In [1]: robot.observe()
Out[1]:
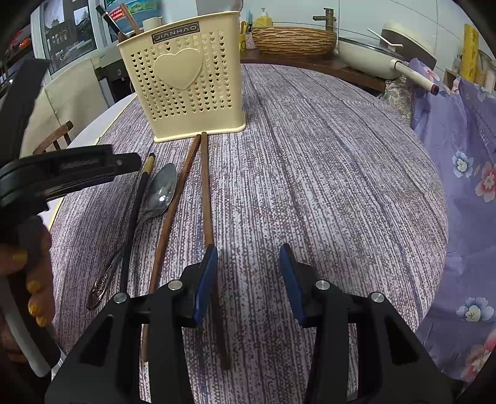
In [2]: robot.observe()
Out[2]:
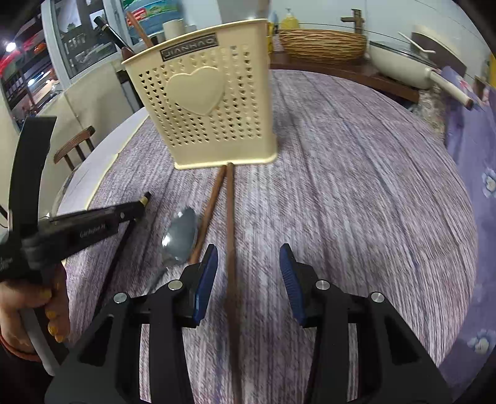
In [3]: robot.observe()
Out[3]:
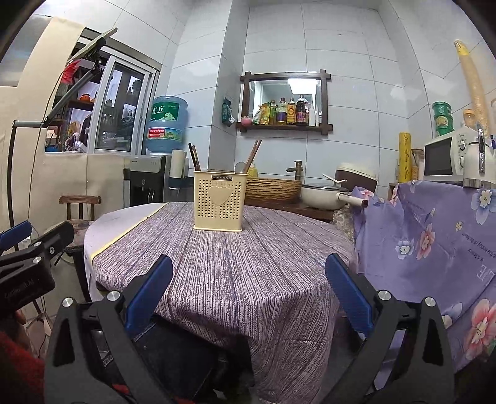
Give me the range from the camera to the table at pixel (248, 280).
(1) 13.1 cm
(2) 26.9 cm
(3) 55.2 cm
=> 2
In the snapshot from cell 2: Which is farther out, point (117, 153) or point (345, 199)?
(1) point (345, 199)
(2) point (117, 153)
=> 2
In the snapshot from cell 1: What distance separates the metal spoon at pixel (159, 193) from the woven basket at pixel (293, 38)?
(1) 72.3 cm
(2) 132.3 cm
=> 1
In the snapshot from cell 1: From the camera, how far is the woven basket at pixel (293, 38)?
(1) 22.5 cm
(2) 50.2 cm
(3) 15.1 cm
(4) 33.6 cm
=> 2
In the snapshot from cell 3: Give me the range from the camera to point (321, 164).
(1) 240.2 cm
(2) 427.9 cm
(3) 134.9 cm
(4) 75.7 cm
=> 3
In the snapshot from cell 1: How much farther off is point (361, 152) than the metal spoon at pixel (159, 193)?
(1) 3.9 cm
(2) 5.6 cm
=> 1
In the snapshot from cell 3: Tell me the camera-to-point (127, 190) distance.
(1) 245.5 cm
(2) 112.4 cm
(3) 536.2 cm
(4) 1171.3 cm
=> 2
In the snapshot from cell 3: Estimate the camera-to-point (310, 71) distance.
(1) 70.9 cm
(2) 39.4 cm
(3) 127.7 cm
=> 3
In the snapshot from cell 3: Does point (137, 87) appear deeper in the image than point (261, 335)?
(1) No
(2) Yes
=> 2
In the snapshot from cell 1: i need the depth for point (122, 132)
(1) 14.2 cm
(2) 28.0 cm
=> 2
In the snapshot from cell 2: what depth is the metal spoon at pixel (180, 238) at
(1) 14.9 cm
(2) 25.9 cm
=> 1
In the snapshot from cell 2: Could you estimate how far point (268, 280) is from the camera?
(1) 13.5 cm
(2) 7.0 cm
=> 1
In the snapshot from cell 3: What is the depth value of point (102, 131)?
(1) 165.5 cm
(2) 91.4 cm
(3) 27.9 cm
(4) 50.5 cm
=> 2
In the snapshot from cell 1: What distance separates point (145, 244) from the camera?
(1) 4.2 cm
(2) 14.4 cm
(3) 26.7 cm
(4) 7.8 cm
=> 2
